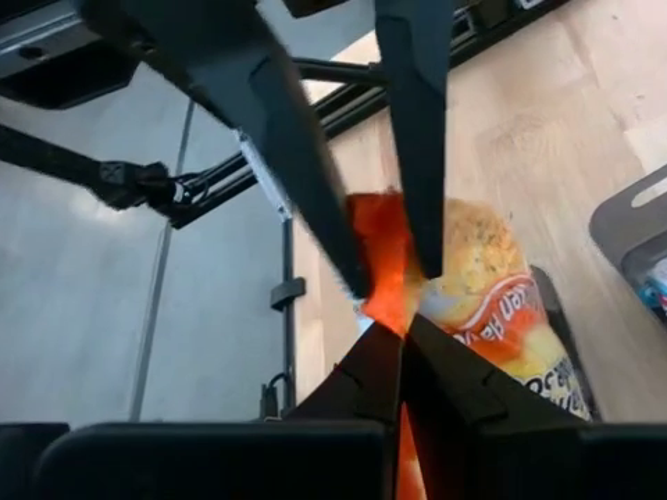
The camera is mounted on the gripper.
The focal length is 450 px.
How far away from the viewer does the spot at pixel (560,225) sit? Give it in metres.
0.42
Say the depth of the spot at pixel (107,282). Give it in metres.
2.84
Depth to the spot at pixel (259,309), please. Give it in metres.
1.88
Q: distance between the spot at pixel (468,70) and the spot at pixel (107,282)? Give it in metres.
2.79
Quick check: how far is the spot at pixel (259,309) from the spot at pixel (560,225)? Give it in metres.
1.58
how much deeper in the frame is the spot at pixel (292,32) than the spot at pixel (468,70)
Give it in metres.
2.14
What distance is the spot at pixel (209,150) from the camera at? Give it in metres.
2.69
